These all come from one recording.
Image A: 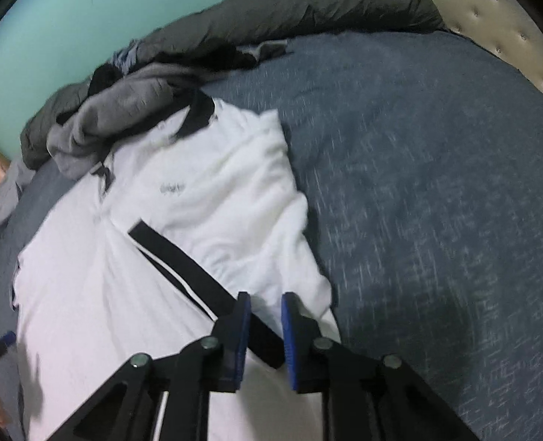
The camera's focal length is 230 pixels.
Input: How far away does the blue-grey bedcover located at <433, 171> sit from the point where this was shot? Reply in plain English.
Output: About 6.7 inches.
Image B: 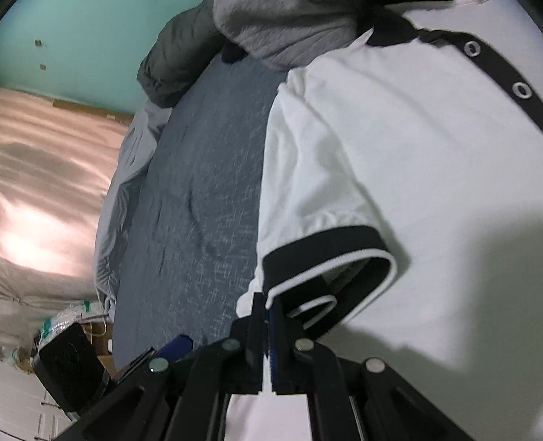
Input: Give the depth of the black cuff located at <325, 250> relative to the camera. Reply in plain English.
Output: I'd estimate 3.9 inches.
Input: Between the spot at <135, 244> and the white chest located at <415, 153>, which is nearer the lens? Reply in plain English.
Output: the white chest located at <415, 153>
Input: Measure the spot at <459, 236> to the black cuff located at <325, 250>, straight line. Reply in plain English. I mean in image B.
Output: Straight line: 2.6 inches.
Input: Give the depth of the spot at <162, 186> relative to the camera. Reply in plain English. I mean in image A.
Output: Depth: 9.0 inches.
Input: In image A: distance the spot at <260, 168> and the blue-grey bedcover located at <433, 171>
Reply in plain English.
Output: Around 6.3 inches.
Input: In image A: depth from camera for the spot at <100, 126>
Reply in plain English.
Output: The camera is 12.4 inches from the spot at <100, 126>.
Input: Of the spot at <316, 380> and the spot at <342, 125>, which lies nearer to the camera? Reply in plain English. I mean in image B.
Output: The spot at <316, 380> sits closer.
